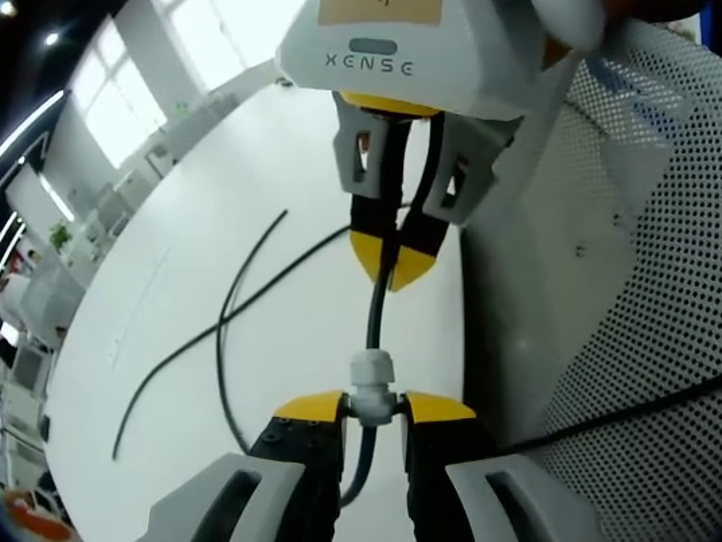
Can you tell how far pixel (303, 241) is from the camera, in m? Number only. 0.359
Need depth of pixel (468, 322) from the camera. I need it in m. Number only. 0.231
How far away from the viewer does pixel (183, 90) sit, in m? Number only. 1.879
